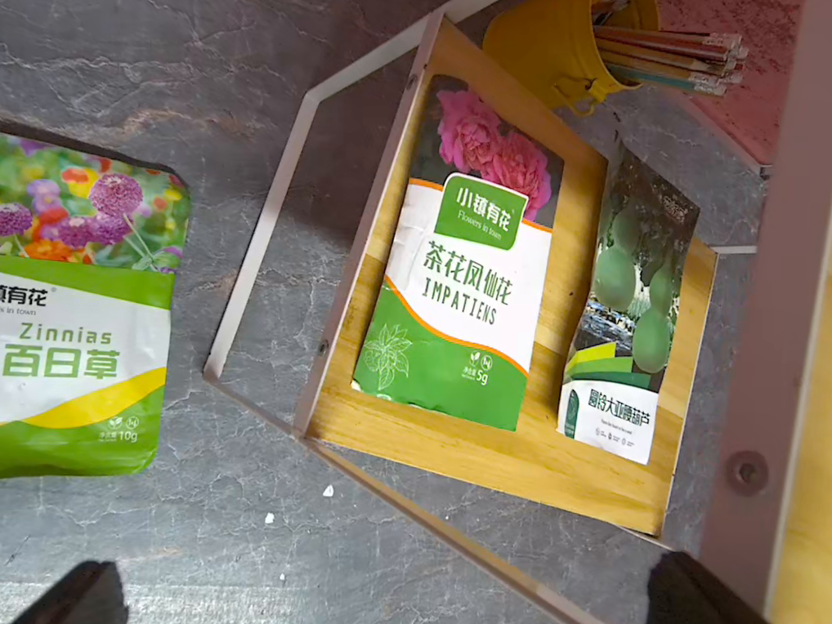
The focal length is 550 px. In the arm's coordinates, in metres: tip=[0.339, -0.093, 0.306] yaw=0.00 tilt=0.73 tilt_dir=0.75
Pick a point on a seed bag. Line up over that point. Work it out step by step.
Seed bag: pixel (48, 385)
Spot straight below the gripper: (123, 363)
Offset right in the picture: about -0.038 m
Offset up in the picture: about -0.009 m
Picture right, in the arm's axes = (cos(yaw), sin(yaw)) = (cos(0.00), sin(0.00)) = (1.000, 0.000)
Picture up, in the arm's axes = (-sin(yaw), cos(yaw)) = (0.000, 1.000)
Move = offset right * picture right + offset up * picture up = -0.038 * (1.000, 0.000) + (-0.009) * (0.000, 1.000) = (-0.038, -0.009) m
Target = tip + move = (0.339, -0.093) + (-0.038, -0.009) = (0.301, -0.102) m
Distance to move = sqrt((-0.038)^2 + (-0.009)^2) = 0.039 m
Lined up before moving (within 0.02 m)? 0.039 >= 0.02, so no
